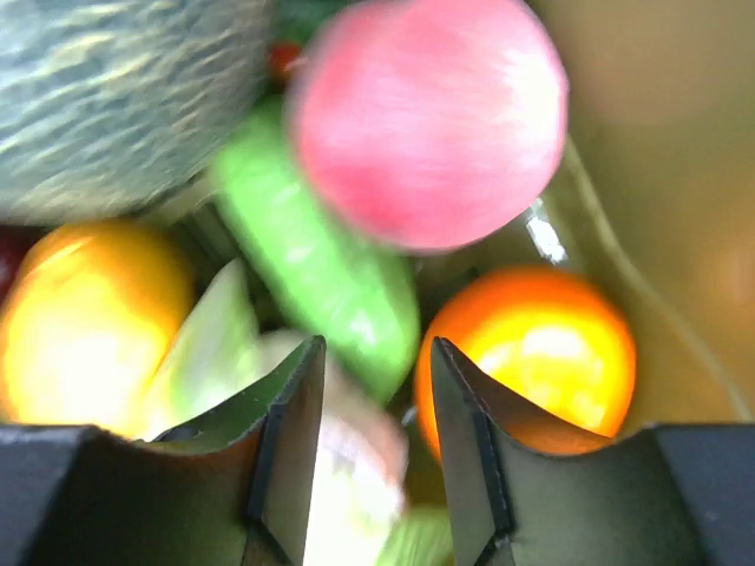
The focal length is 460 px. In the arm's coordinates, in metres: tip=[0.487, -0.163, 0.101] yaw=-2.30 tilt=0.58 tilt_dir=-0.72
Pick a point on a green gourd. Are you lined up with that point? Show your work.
Green gourd: at (339, 285)
Where the gripper would land: (377, 325)
Offset right in the image ≈ -0.013 m
Offset up in the image ≈ 0.016 m
Image right, in the arm's axes = (cos(yaw), sin(yaw)) = (cos(-2.30), sin(-2.30)) = (-0.666, -0.746)
Image up, in the arm's axes = (-sin(yaw), cos(yaw)) = (0.746, -0.666)
Move = offset right × image right + offset up × image up = -0.013 × (-0.666, -0.746) + 0.016 × (0.746, -0.666) = (0.021, -0.001) m
New position = tip + move = (0.487, -0.163) + (0.021, -0.001) = (0.508, -0.164) m
Distance to move = √(0.021² + (-0.001)²) = 0.021 m
Lined up (within 0.02 m)? 0.021 ≥ 0.02, so no
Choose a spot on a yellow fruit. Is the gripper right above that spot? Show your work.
Yellow fruit: at (100, 300)
Where the gripper would land: (377, 325)
Offset right in the image ≈ -0.096 m
Offset up in the image ≈ 0.013 m
Image right, in the arm's axes = (cos(yaw), sin(yaw)) = (cos(-2.30), sin(-2.30)) = (-0.666, -0.746)
Image up, in the arm's axes = (-sin(yaw), cos(yaw)) = (0.746, -0.666)
Move = offset right × image right + offset up × image up = -0.096 × (-0.666, -0.746) + 0.013 × (0.746, -0.666) = (0.074, 0.063) m
New position = tip + move = (0.487, -0.163) + (0.074, 0.063) = (0.561, -0.100) m
Distance to move = √(0.074² + 0.063²) = 0.097 m
Lined up (within 0.02 m)? 0.097 ≥ 0.02, so no
